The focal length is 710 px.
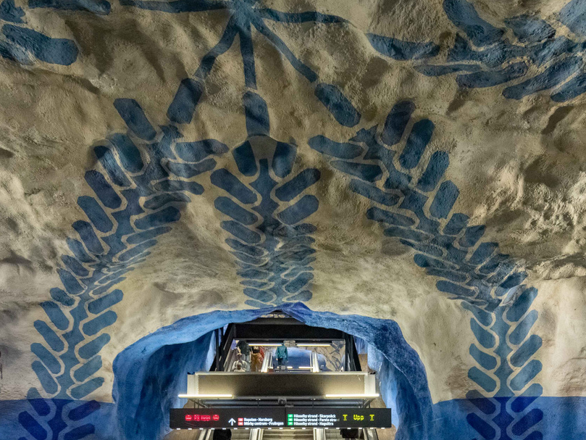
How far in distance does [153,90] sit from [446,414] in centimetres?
644

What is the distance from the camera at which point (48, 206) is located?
7345 mm

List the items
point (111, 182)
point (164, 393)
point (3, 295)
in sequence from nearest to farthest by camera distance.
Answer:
point (111, 182) → point (3, 295) → point (164, 393)

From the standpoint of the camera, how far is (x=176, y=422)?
1078cm

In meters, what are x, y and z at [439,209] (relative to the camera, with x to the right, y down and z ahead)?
(1.53, -0.11, 7.44)

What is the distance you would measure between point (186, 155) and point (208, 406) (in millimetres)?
5477

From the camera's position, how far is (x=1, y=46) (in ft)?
17.4

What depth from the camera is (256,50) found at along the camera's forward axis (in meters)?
5.50

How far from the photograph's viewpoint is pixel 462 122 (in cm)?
631

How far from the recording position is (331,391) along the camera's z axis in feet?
58.8

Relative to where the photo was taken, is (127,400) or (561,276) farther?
(127,400)

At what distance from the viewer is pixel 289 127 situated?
6.40 metres

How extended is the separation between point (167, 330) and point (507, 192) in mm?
6047

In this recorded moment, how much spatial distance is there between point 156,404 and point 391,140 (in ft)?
28.3

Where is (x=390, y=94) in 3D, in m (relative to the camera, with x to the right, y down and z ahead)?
(0.81, -1.05, 5.92)

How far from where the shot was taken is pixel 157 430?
43.5ft

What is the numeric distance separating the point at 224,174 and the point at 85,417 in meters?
4.31

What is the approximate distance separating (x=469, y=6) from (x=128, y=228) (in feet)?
14.9

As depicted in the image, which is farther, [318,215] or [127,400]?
[127,400]

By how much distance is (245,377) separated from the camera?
1772 cm

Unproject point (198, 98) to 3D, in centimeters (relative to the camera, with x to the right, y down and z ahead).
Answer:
(-79, -103, 602)

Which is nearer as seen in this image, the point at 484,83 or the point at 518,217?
the point at 484,83

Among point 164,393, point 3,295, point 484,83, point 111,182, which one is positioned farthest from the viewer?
point 164,393
